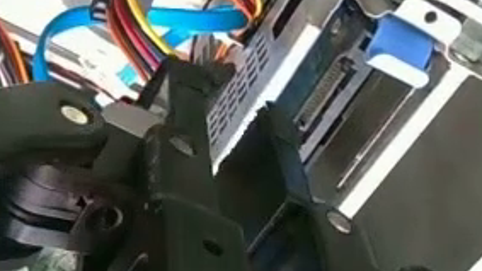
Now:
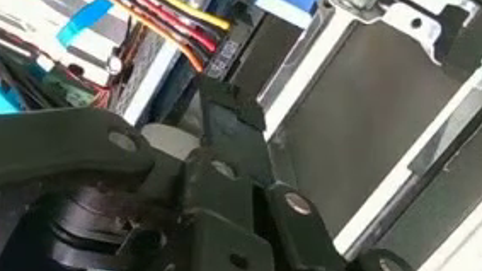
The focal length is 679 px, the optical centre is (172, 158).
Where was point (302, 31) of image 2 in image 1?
[411, 88]
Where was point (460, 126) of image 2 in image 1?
out of view
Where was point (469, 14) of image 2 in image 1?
out of view
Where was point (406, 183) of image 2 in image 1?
out of view
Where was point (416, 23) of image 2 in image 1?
out of view
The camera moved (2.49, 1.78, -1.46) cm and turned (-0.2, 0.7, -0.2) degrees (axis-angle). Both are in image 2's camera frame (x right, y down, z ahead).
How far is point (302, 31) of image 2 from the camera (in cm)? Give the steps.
Match in image 1: (411, 88)
Lens distortion: small
Without the rotation = (411, 88) rotated by (0.2, -0.7, 0.2) degrees = (402, 87)
Shift in x = 402 - 302 = 100 px
Pixels from centre = 402 - 172 = 230 px
Depth = (focal length * move right - pixels from centre * move ahead) / shift = (679 * 2.49 - 230 * (-1.46)) / 100 = (1690.71 - (-335.8)) / 100 = 2026.51 / 100 = 20.3 cm
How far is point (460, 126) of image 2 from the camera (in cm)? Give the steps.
Match in image 1: out of view, so can't triangulate
Depth ~ 19.8 cm
